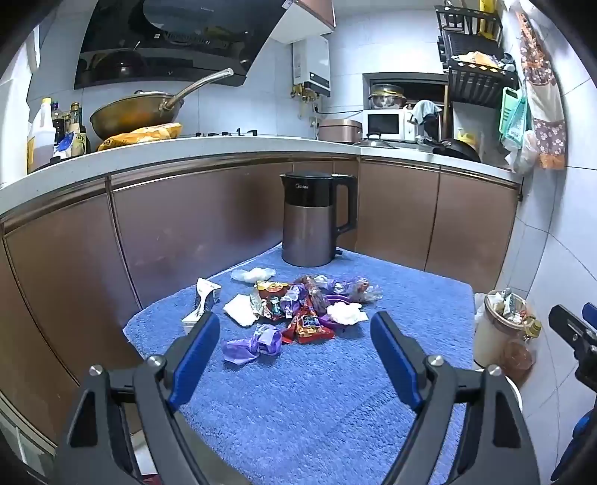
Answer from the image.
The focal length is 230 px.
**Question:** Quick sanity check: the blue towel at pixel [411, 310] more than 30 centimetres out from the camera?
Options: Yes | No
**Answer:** Yes

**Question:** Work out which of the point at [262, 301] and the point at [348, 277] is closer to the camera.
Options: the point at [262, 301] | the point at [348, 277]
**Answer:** the point at [262, 301]

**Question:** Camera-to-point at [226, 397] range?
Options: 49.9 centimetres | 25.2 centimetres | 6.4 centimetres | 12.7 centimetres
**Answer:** 25.2 centimetres

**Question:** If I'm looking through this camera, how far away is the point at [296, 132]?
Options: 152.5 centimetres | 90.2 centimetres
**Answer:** 152.5 centimetres

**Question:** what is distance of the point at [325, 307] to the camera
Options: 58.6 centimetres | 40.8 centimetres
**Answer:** 40.8 centimetres

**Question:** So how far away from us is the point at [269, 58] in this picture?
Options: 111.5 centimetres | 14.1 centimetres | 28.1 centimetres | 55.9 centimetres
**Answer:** 111.5 centimetres

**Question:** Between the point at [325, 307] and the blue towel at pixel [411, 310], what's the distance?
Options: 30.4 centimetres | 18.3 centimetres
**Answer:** 18.3 centimetres

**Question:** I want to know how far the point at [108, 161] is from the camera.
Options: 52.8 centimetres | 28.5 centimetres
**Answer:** 28.5 centimetres

